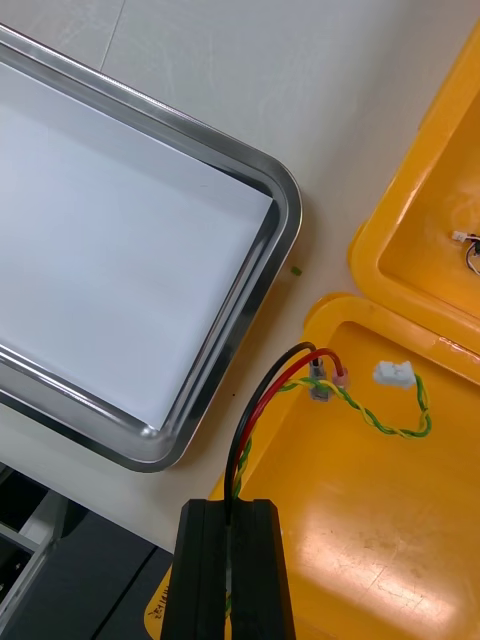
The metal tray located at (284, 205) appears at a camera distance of 10.2 inches.
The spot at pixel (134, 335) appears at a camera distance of 12.6 inches.
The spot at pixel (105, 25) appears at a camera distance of 10.8 inches.
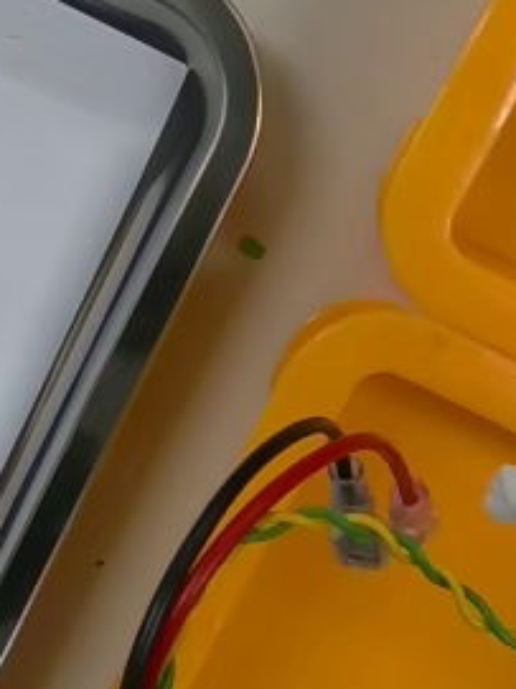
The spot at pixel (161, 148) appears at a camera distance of 11.3 inches.
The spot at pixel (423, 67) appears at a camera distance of 11.5 inches.
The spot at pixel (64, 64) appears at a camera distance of 11.2 inches.
